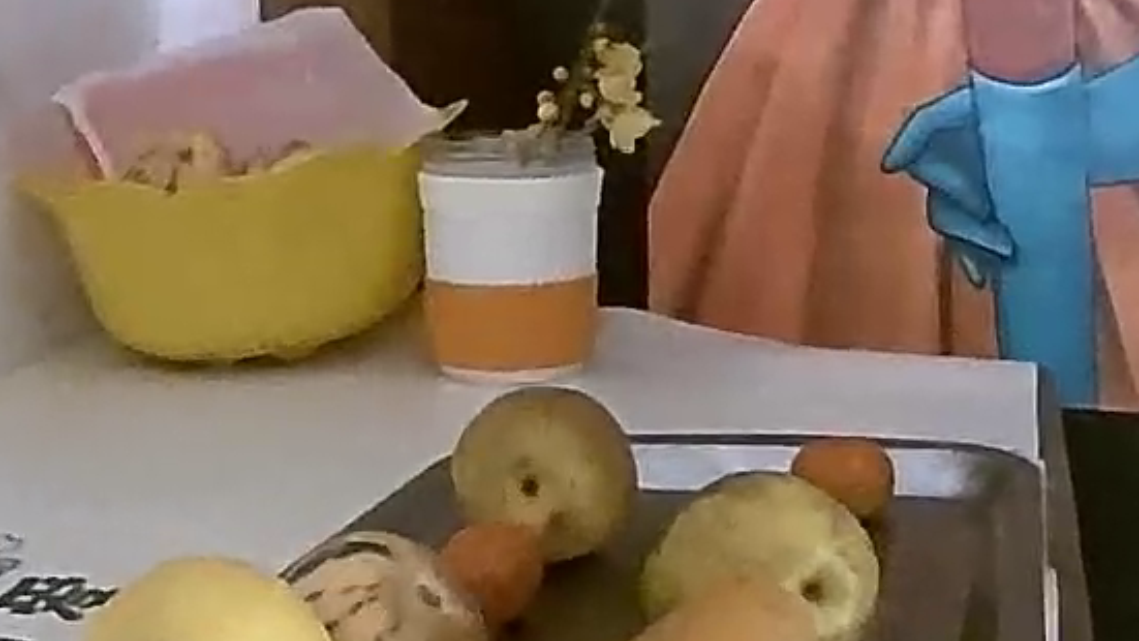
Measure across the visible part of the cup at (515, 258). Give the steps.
True span ≈ 7.6 cm
Edge pixels: (426, 258), (598, 258)
Span in the image = 598 - 426 = 172 px
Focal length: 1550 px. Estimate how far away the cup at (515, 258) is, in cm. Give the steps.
Distance = focal length · true span / span in the image = 1550 · 7.6 / 172 = 68.5 cm
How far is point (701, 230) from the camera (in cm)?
101.6
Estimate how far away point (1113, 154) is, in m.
0.925
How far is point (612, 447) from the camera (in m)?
0.452
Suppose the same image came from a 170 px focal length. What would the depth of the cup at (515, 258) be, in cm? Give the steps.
Distance = focal length · true span / span in the image = 170 · 7.6 / 172 = 7.5 cm
